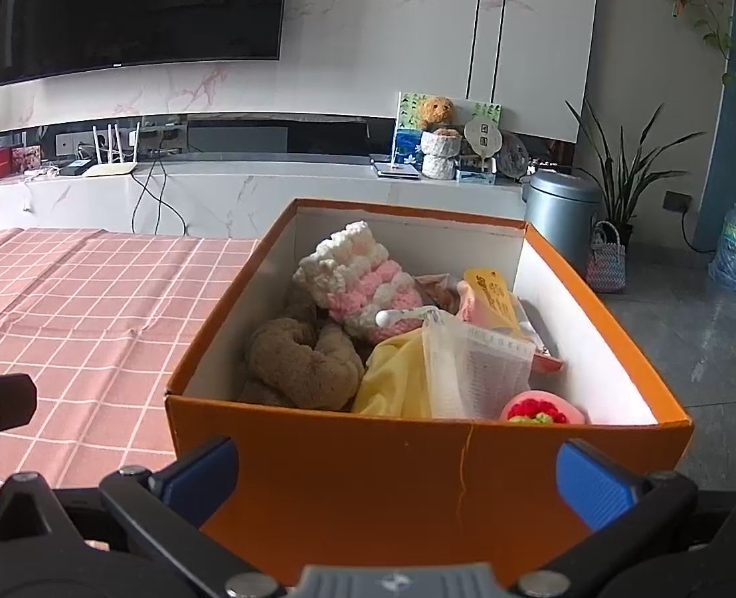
So how far away from us is the yellow cloth at (398,382) in this picture (cm)? Answer in a sentence.
The estimated depth of the yellow cloth at (398,382) from the camera is 26.6 cm.
Depth of the orange box at (381,475) from the viewer (cm)? Answer in a sentence.
The camera sees the orange box at (381,475) at a depth of 17.2 cm.
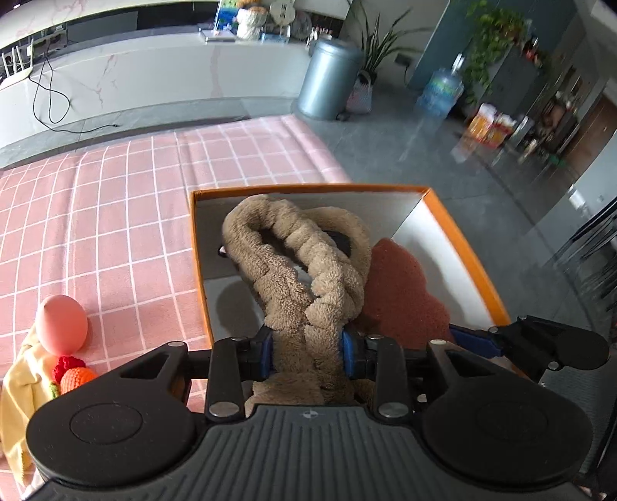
So how far away from us is the grey bin at (330,79) in this picture (cm)? Answer in a sentence.
The estimated depth of the grey bin at (330,79) from the camera is 117.2 cm.
Depth of the point at (516,71) from the viewer (cm)? Answer in a sentence.
The camera sees the point at (516,71) at a depth of 164.7 cm.
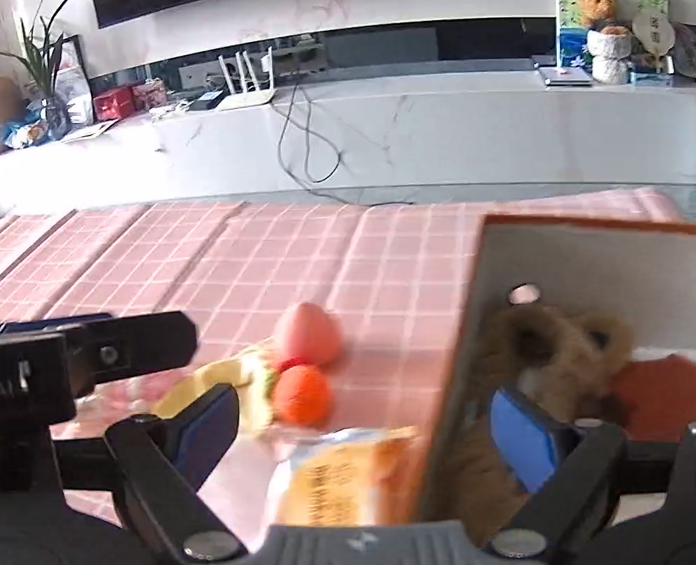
So how far away from us is the pink egg-shaped soft toy at (309,334) in this picture (cm)? Answer in a sentence.
The estimated depth of the pink egg-shaped soft toy at (309,334) from the camera is 40.3 cm.
Depth of the flat rust-red bear-shaped sponge at (673,390) from the viewer (cm)? Answer in a sentence.
The camera sees the flat rust-red bear-shaped sponge at (673,390) at a depth of 28.3 cm.
